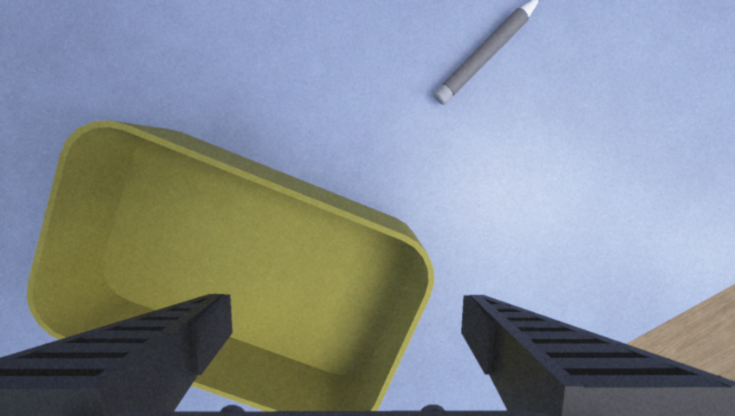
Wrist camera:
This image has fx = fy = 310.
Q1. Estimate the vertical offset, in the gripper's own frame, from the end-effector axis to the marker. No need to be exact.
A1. up by 0.12 metres

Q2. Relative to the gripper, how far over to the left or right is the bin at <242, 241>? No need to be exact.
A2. left by 0.08 metres

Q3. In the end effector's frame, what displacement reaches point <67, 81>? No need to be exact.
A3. left by 0.19 metres, up by 0.11 metres, forward by 0.12 metres

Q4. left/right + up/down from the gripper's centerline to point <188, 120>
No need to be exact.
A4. left by 0.12 metres, up by 0.08 metres

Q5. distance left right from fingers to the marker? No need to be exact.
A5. right by 0.08 metres

